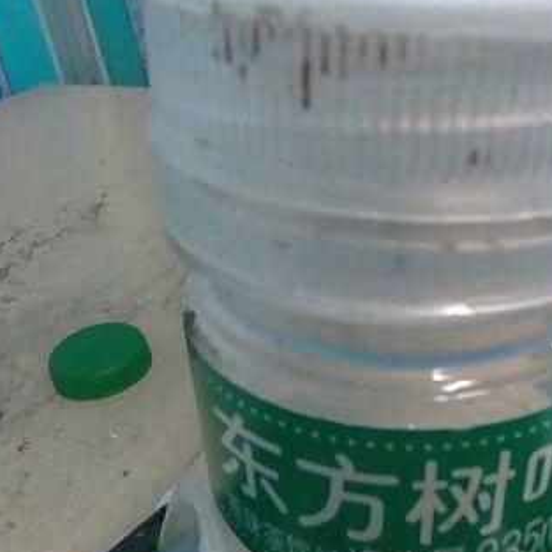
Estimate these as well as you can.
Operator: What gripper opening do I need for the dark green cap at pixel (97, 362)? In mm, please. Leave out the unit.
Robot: 39
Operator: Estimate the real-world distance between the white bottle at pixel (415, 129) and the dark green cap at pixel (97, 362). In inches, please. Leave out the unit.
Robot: 10.7
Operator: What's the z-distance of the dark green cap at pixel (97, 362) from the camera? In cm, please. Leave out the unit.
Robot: 27.9
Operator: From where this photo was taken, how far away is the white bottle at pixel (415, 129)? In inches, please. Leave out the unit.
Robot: 1.5
